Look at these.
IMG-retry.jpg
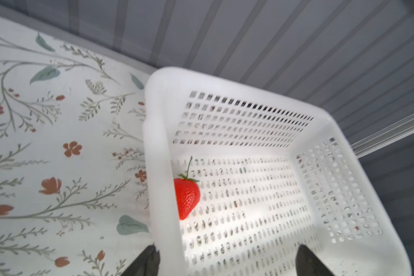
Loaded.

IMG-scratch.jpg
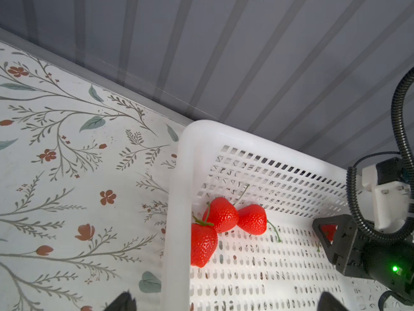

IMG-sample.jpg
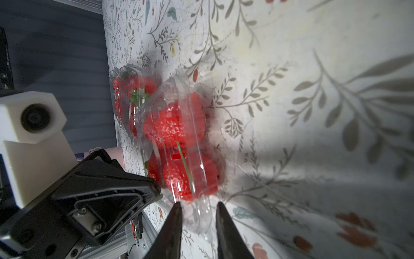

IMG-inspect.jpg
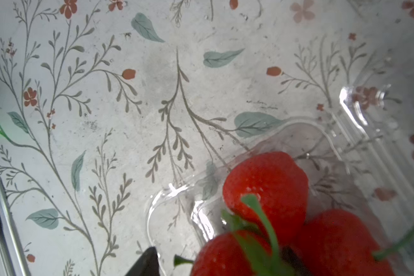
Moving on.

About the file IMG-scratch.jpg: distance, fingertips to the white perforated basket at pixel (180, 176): 9 cm
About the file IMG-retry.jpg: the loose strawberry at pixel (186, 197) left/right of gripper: left
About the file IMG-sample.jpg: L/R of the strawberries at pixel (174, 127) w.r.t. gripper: left
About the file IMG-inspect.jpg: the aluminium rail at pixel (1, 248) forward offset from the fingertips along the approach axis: 6 cm
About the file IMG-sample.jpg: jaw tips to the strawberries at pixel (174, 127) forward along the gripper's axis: 3 cm
